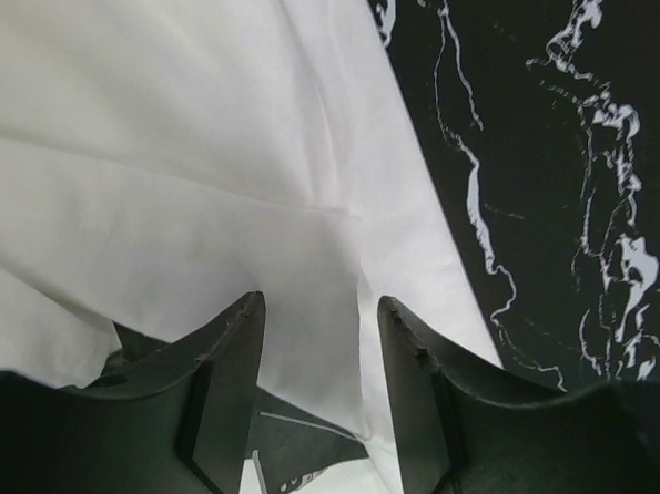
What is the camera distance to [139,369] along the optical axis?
0.263 feet

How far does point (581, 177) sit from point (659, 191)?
2.23 inches

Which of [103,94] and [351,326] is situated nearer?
[103,94]

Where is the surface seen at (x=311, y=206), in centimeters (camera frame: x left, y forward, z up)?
(0.7, 15.4, 1.4)

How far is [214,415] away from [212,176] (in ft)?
0.273

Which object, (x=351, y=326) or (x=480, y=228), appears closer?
(x=351, y=326)

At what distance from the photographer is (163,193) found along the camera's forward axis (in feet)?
0.447

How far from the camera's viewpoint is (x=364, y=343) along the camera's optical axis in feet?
0.548

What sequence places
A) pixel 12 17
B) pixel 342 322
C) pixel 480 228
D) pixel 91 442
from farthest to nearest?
pixel 480 228
pixel 342 322
pixel 12 17
pixel 91 442

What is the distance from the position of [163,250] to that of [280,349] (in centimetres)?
5.3

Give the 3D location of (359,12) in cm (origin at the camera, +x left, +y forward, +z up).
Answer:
(-1.1, 15.4, 8.4)

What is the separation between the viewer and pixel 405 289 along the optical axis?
6.83 inches

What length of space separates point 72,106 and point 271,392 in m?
0.113

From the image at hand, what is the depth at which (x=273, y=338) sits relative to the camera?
0.152 m

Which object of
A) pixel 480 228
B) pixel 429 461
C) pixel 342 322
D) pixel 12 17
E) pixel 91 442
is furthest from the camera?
pixel 480 228

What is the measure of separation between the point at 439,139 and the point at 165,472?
0.495 ft

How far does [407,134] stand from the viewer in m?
0.167

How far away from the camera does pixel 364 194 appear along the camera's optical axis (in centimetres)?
16.2

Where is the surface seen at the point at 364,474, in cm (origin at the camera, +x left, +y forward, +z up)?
(-1.4, 17.9, -9.5)

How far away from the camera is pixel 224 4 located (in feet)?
0.443

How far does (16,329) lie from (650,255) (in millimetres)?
282

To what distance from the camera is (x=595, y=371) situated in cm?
22.6
